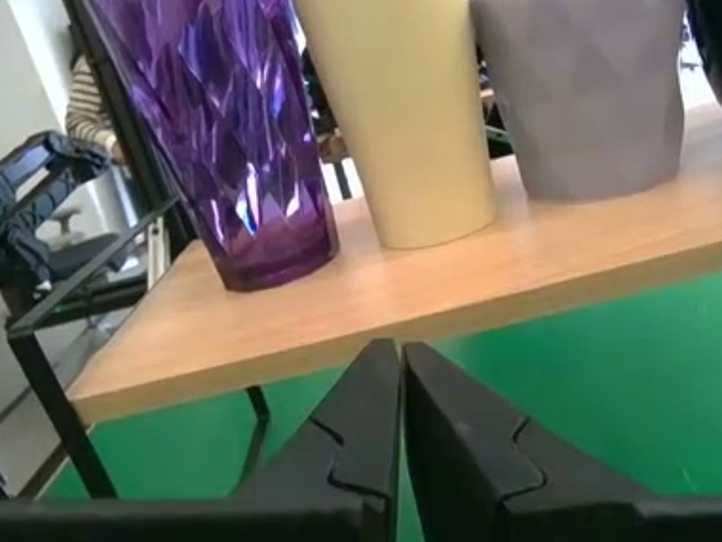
Taking depth into account, the spot at column 278, row 271 and the spot at column 491, row 21 are 14.2 centimeters apart.
The spot at column 612, row 38 appears at a camera distance of 24.1 centimeters.
A straight line from the spot at column 612, row 38 to the spot at column 217, row 236 would be 18.5 centimeters long.
The distance between the camera and the spot at column 437, row 265 comes out to 25.6 centimeters.
